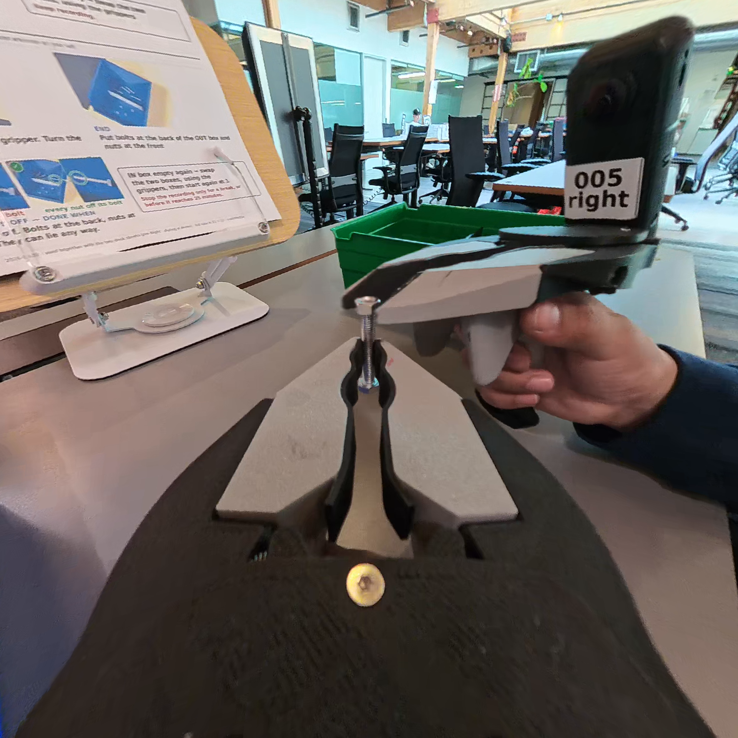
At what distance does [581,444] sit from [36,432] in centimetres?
46.0

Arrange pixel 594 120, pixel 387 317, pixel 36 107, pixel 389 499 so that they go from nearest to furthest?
pixel 389 499 → pixel 387 317 → pixel 594 120 → pixel 36 107

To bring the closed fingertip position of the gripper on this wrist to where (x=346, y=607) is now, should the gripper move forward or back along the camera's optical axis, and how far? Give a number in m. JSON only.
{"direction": "back", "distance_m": 0.105}

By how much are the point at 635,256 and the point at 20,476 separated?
0.409 meters

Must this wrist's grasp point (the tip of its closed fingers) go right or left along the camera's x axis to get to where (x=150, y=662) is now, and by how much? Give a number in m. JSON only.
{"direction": "left", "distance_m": 0.029}

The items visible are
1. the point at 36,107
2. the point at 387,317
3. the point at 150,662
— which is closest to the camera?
the point at 150,662

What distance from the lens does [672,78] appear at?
13.0 cm

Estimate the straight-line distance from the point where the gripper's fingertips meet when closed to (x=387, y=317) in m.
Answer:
0.036

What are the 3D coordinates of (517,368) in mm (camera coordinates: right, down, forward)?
(89, 0, 185)

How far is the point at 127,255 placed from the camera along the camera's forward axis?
0.265 metres

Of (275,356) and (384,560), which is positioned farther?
(275,356)

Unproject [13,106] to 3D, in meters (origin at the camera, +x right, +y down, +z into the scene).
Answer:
(-0.274, -0.202, 0.238)

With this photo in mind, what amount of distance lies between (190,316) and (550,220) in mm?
506

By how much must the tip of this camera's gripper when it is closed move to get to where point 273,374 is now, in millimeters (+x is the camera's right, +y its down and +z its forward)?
(-100, 21, 175)

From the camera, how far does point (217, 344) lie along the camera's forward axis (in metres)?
0.376

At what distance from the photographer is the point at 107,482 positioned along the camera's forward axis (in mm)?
230

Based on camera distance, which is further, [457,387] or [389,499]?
[457,387]

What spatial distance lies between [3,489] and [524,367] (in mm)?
372

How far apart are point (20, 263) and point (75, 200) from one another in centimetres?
6.8

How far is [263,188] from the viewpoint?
36.2cm

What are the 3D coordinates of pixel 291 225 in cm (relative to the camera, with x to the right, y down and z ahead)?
(-9.7, -18.1, 39.1)

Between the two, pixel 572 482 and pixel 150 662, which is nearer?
pixel 150 662

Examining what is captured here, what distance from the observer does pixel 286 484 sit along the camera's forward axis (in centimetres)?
7.0

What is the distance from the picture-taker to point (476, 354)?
0.140m

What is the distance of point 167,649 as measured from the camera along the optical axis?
0.141 ft

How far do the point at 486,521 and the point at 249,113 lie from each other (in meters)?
0.474

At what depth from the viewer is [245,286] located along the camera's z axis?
51.8 centimetres
